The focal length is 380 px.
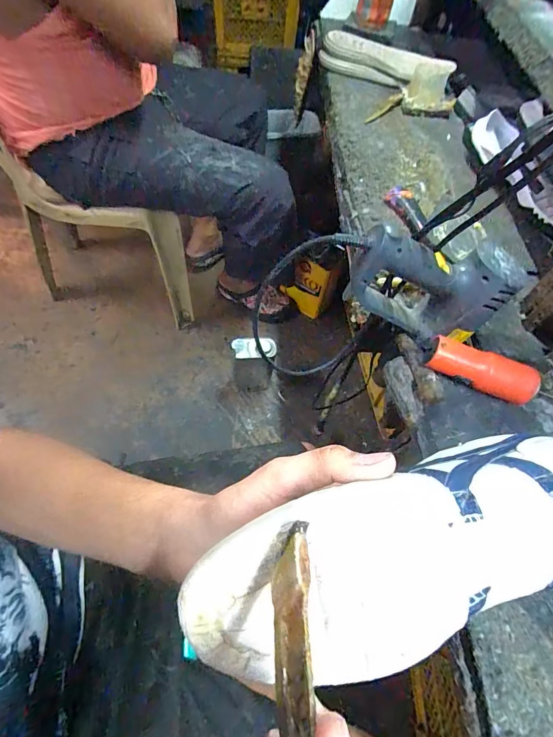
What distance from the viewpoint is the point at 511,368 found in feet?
1.422

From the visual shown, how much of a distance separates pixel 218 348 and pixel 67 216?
522mm

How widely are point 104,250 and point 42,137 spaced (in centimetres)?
63.8

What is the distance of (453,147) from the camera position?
716 mm

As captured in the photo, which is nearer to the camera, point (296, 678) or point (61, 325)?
point (296, 678)

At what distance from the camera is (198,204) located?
2.696ft

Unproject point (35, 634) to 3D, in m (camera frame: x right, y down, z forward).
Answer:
(-0.205, 0.227, 0.325)

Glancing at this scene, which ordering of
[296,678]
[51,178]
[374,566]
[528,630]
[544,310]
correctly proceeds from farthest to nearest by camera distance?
[51,178]
[544,310]
[528,630]
[374,566]
[296,678]

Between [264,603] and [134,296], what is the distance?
1257mm

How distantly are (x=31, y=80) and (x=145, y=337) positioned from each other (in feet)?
2.212

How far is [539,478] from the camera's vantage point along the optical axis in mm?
205

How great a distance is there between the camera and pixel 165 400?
1.092 m

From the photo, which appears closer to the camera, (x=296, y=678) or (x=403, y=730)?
(x=296, y=678)

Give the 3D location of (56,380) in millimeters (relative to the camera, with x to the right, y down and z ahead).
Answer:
(-637, 35, 1108)

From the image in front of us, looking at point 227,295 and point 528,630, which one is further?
point 227,295

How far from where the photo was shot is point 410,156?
2.256 feet

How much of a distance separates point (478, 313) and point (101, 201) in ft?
2.628

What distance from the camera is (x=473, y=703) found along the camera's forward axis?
32.6cm

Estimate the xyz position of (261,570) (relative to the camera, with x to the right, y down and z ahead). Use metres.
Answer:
(-0.007, 0.097, 0.183)

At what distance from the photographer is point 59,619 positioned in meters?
0.360

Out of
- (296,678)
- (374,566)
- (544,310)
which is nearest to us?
(296,678)

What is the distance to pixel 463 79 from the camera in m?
0.786

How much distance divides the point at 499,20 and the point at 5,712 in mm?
1072
